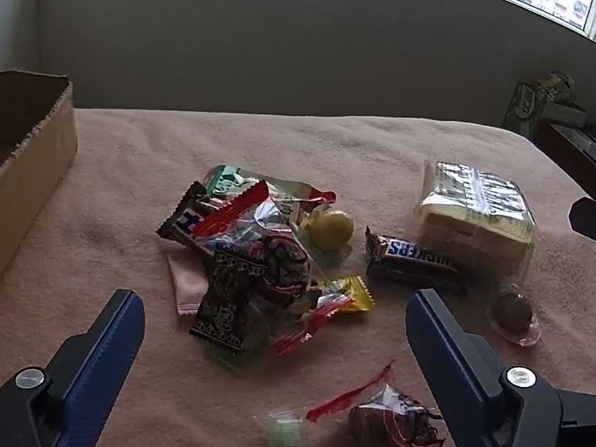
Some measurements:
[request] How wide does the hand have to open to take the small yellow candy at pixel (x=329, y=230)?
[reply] 3.0 cm
